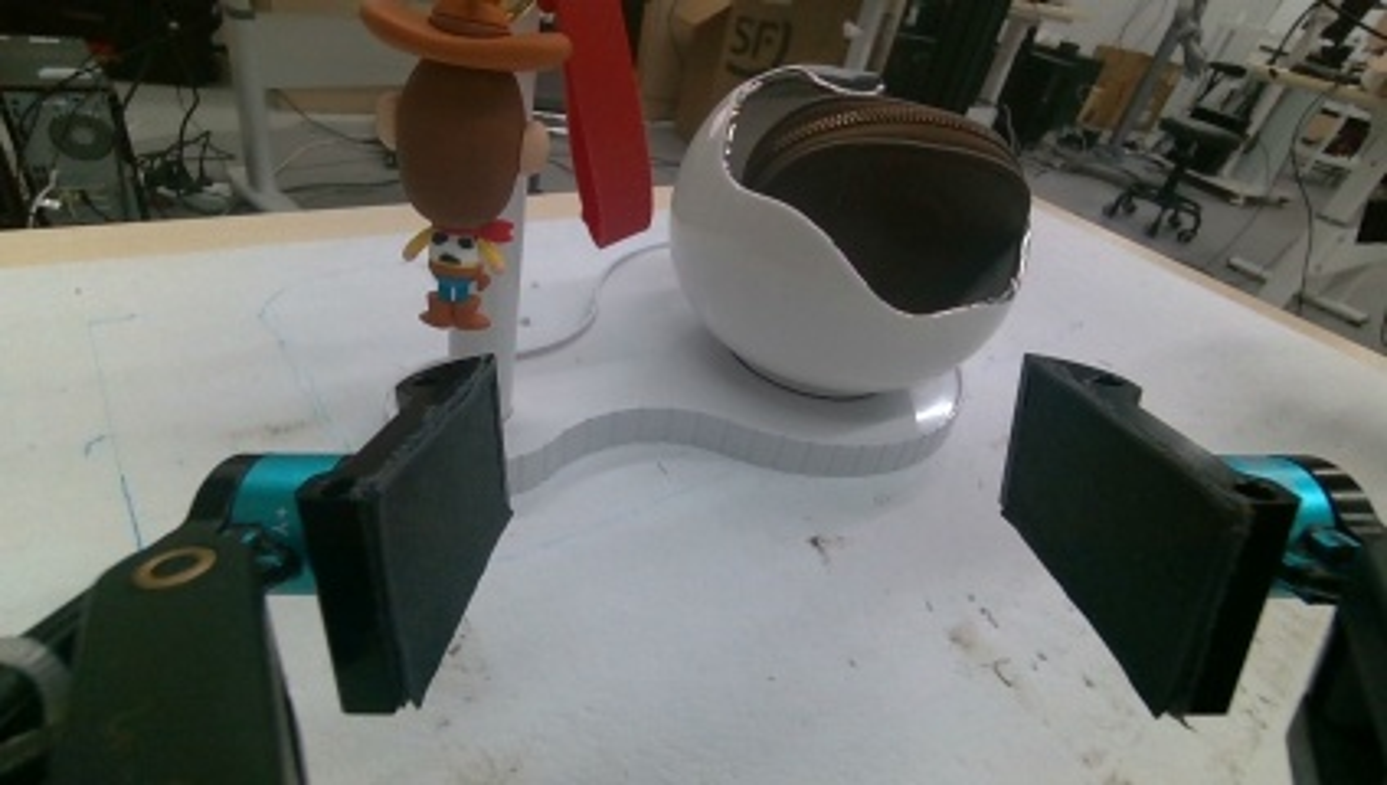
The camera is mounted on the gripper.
Would a ruler show the bowl as wider than 0.3 m? (Y/N)

N

